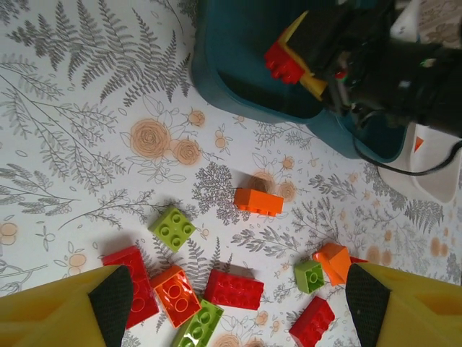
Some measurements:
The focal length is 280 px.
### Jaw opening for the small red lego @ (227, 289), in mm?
That'd be about 32 mm.

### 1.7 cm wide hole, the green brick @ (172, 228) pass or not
No

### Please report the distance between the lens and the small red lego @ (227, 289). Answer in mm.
I'd estimate 302 mm.

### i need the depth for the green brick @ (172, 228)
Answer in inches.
Looks like 10.7 in.

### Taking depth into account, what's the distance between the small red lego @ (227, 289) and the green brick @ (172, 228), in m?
About 0.094 m, straight-line.

